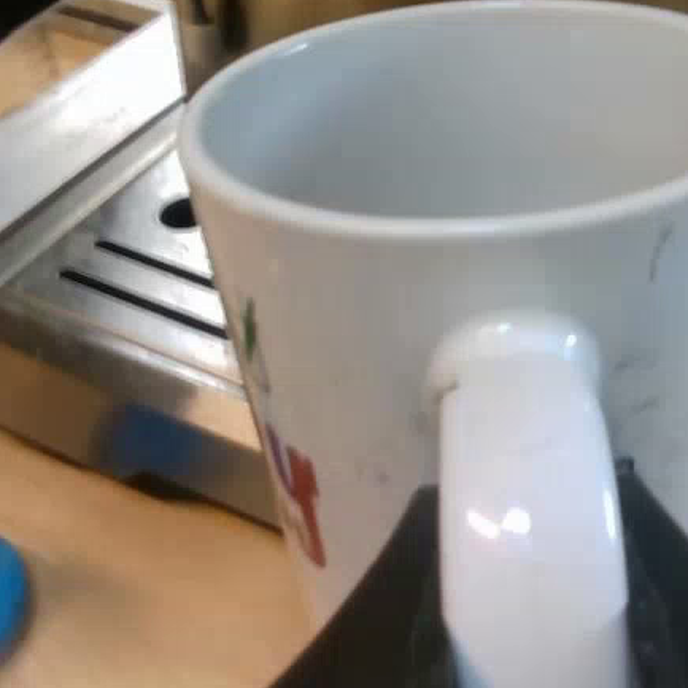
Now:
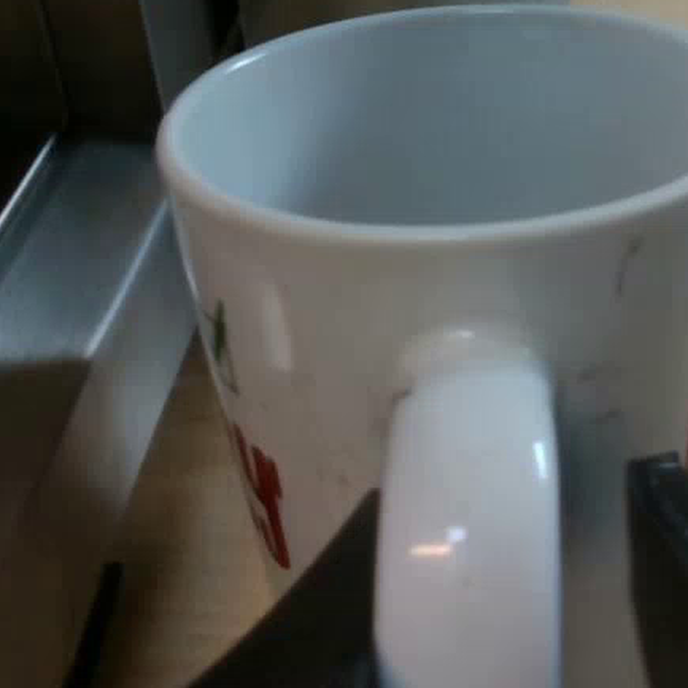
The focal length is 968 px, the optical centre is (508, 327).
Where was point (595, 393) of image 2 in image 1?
moved
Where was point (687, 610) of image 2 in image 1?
on the gripper
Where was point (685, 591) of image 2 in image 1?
on the gripper
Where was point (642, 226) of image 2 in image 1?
moved
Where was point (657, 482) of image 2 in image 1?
on the gripper
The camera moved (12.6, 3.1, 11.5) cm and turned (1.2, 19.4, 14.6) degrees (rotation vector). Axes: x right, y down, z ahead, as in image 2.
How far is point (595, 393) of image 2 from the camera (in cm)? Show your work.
Match in image 1: it moved, so can't triangulate
Depth ≈ 11.2 cm
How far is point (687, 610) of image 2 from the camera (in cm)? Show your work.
Match in image 1: it moves with the camera, so can't triangulate
Depth ≈ 8.6 cm
